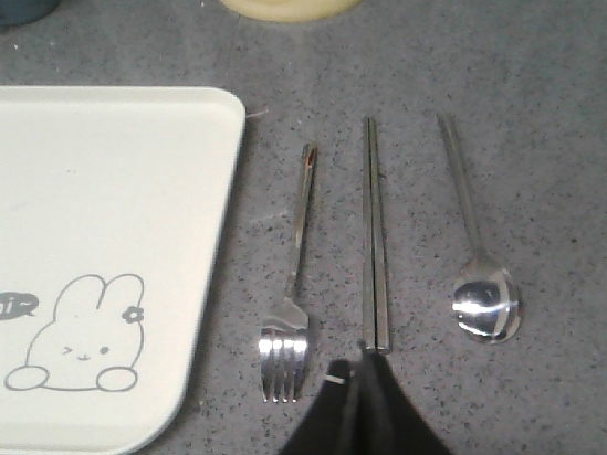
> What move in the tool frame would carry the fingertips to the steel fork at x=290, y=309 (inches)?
Left by 1.5in; down by 2.6in; forward by 6.8in.
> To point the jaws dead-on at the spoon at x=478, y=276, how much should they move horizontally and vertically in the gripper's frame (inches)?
Right by 2.7in; down by 2.0in.
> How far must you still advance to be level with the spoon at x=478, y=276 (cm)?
18.9cm.
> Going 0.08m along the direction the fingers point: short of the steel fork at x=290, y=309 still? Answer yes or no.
Yes.
